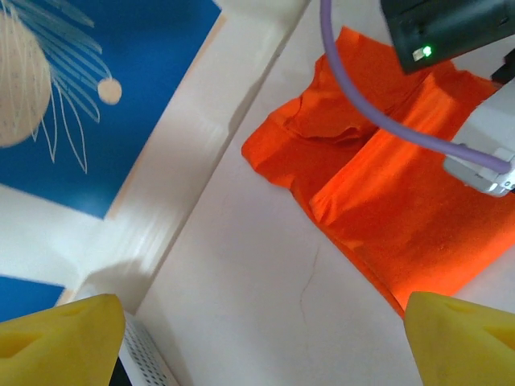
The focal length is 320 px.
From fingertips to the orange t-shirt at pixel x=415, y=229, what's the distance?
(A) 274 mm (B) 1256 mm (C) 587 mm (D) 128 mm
(A) 274 mm

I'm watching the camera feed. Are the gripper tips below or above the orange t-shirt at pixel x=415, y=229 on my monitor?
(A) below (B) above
(A) below

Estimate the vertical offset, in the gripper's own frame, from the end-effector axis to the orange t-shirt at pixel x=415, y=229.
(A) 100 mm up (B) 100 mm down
(B) 100 mm down

